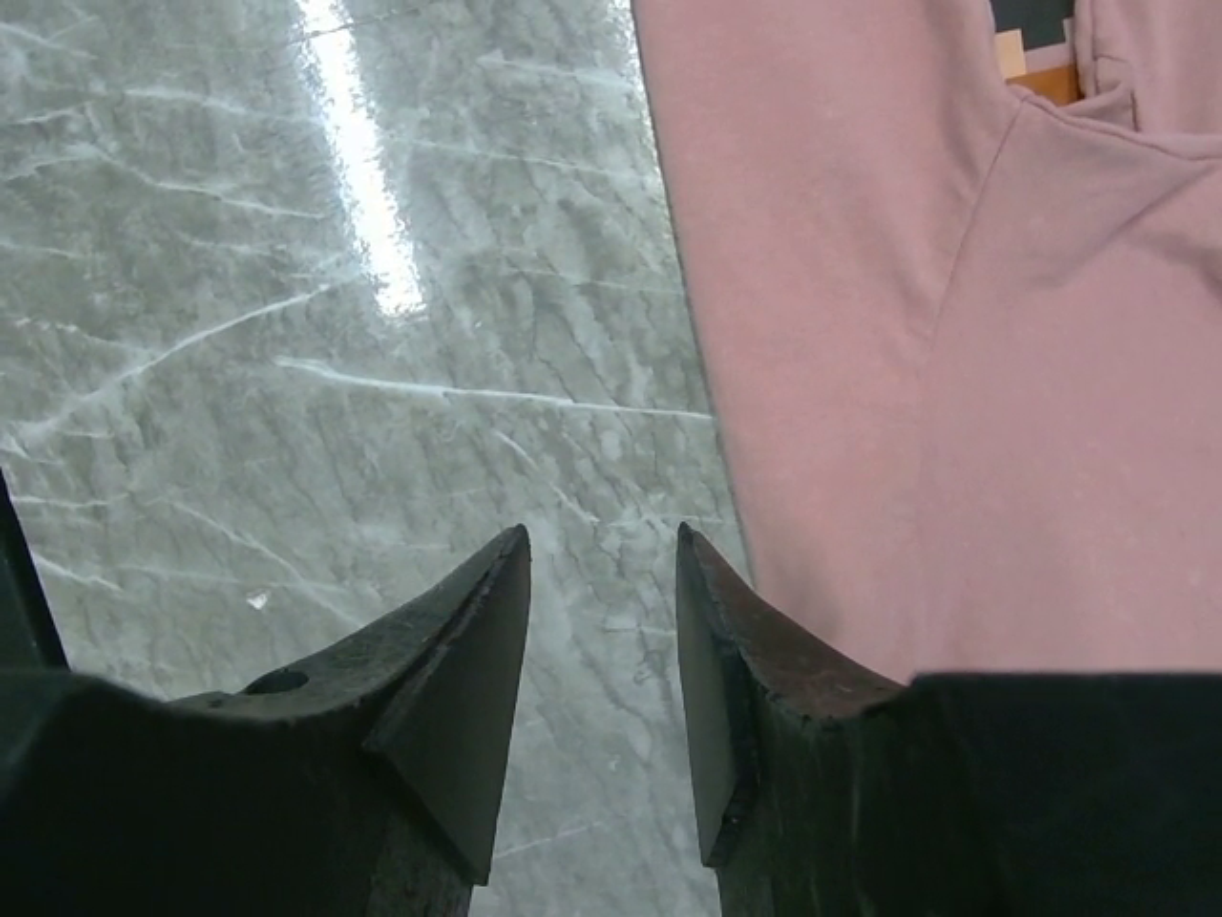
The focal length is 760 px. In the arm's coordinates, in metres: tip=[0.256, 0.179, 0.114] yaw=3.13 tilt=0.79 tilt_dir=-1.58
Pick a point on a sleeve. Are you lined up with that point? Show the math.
Sleeve: pixel (833, 128)
Spot straight below the gripper: (614, 482)
Error right in the picture ≈ 0.069 m
Error up in the picture ≈ 0.113 m
Picture right, in the arm's axes = (cos(yaw), sin(yaw)) = (cos(3.13), sin(3.13)) = (-1.000, 0.012)
Picture up, in the arm's axes = (-sin(yaw), cos(yaw)) = (-0.012, -1.000)
Move = error right × picture right + error up × picture up = 0.069 × (-1.000, 0.012) + 0.113 × (-0.012, -1.000) = (-0.070, -0.112) m
New position = tip + move = (0.256, 0.179) + (-0.070, -0.112) = (0.186, 0.067) m
Length of the move = √((-0.070)² + (-0.112)²) = 0.132 m
Lined up (within 0.02 m)? 0.132 ≥ 0.02, so no
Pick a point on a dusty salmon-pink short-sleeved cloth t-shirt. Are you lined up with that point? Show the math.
Dusty salmon-pink short-sleeved cloth t-shirt: pixel (951, 276)
Spot straight below the gripper: (614, 482)
Error right in the picture ≈ 0.109 m
Error up in the picture ≈ 0.068 m
Picture right, in the arm's axes = (cos(yaw), sin(yaw)) = (cos(3.13), sin(3.13)) = (-1.000, 0.012)
Picture up, in the arm's axes = (-sin(yaw), cos(yaw)) = (-0.012, -1.000)
Move = error right × picture right + error up × picture up = 0.109 × (-1.000, 0.012) + 0.068 × (-0.012, -1.000) = (-0.110, -0.067) m
New position = tip + move = (0.256, 0.179) + (-0.110, -0.067) = (0.146, 0.112) m
Length of the move = √((-0.110)² + (-0.067)²) = 0.129 m
Lined up (within 0.02 m)? 0.129 ≥ 0.02, so no
